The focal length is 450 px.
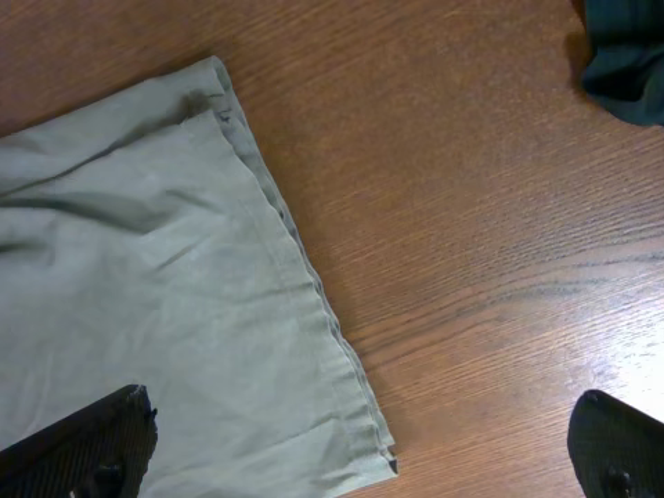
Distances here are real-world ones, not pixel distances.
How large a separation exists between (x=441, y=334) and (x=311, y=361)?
0.274 feet

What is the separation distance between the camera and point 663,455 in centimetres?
6.4

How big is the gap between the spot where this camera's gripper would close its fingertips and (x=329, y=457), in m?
0.23

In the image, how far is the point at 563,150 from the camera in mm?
238

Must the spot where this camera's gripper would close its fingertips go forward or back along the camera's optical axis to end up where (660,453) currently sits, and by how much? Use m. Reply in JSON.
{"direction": "back", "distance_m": 0.030}

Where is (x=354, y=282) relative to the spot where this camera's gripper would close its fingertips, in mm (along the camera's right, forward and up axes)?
(8, 177, 14)

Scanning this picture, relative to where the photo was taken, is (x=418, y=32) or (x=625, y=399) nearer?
(x=418, y=32)

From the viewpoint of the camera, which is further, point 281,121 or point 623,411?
point 281,121

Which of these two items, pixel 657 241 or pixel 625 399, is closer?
pixel 657 241

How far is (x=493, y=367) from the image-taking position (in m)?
0.27

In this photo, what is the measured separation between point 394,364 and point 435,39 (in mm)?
190

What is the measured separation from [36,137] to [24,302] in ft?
0.36

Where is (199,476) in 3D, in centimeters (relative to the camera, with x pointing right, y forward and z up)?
(-9.1, 31.6, -15.8)

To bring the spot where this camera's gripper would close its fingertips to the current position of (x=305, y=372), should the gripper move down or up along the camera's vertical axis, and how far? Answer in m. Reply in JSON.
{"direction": "down", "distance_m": 0.044}

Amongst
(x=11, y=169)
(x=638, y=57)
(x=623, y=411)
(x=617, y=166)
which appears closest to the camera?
(x=623, y=411)

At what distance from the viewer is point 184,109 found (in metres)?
0.27

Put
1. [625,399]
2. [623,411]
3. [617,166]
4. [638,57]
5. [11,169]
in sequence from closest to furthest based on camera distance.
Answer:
[623,411], [638,57], [617,166], [625,399], [11,169]

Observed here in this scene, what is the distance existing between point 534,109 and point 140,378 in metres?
0.30

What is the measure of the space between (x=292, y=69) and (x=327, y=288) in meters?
0.13

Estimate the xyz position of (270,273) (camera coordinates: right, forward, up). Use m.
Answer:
(-0.037, 0.278, -0.015)

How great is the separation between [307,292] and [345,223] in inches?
1.92

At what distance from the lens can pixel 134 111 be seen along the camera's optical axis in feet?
0.88

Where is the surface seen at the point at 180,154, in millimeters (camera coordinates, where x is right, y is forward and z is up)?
(-89, 271, 56)

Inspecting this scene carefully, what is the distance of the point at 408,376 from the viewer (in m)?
0.28

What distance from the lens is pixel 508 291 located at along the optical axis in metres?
0.26

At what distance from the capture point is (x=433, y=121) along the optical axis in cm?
24.5

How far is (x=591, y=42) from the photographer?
0.22 metres
